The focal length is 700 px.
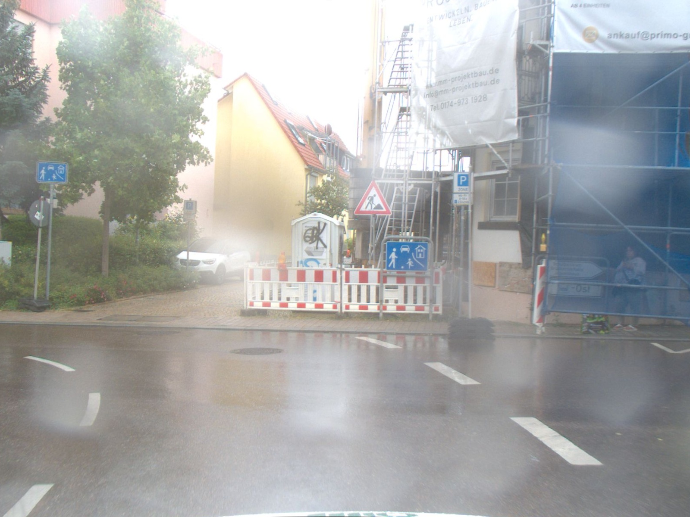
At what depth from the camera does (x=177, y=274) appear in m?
21.6

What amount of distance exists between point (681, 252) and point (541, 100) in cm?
401

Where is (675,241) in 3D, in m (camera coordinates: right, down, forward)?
(6.60, -0.31, 14.07)

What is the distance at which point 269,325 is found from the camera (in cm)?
1412

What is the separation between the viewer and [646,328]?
1343 cm

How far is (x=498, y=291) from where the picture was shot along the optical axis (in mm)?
15175

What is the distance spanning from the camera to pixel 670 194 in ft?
46.2

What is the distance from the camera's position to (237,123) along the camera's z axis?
136 feet

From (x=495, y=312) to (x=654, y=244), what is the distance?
3.40m

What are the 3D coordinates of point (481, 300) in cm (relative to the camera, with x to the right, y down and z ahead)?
(301, 88, 1549)

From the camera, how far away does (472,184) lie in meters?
14.3

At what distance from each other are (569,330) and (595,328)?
1.77ft

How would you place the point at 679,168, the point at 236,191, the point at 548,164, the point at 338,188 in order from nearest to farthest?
the point at 679,168
the point at 548,164
the point at 338,188
the point at 236,191

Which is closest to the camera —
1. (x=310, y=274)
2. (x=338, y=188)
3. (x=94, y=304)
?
(x=310, y=274)

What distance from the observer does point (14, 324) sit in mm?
14239

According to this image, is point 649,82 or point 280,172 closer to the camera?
point 649,82

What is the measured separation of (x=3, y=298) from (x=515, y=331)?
38.5 feet

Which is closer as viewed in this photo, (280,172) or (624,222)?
(624,222)

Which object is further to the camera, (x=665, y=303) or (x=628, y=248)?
(x=665, y=303)

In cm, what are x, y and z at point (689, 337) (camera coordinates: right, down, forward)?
(604, 132, 1238)

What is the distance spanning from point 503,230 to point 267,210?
27.2 m

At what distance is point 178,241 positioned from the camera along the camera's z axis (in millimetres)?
26387

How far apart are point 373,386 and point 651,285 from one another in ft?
22.2
